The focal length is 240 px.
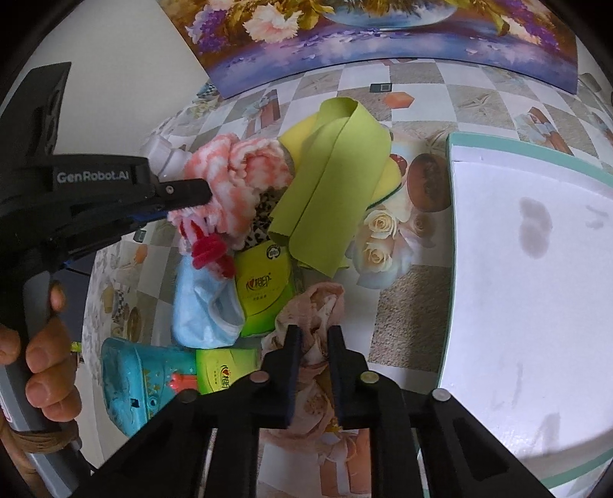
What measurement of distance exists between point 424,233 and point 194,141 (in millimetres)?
371

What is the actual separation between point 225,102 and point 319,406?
1.504ft

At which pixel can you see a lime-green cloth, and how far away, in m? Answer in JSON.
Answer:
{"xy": [330, 180], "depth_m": 0.116}

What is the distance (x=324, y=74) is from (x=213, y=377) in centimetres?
36.5

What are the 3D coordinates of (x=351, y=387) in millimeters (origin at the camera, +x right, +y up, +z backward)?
(14, -41, -75)

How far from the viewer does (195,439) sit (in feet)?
0.16

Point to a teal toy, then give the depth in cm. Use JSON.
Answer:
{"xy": [134, 383], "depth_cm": 10.8}

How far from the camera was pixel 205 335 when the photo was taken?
158mm

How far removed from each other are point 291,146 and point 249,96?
0.23m

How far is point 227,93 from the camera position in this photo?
0.31 m

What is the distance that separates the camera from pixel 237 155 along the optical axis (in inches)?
5.57

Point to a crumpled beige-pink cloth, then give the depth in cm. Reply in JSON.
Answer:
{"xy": [318, 310], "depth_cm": 12.7}

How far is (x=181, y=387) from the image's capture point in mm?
144

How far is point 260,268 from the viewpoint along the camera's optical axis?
0.16 meters

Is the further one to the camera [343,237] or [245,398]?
[343,237]

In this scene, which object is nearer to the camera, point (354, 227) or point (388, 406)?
point (388, 406)

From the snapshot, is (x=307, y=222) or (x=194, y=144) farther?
(x=194, y=144)

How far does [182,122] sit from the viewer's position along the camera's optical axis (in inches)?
12.73

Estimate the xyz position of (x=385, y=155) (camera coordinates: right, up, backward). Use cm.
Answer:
(4.6, 7.0, -12.7)

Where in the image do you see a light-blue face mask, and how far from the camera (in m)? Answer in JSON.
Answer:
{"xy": [203, 310], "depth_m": 0.163}

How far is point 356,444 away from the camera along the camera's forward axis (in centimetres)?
12.5
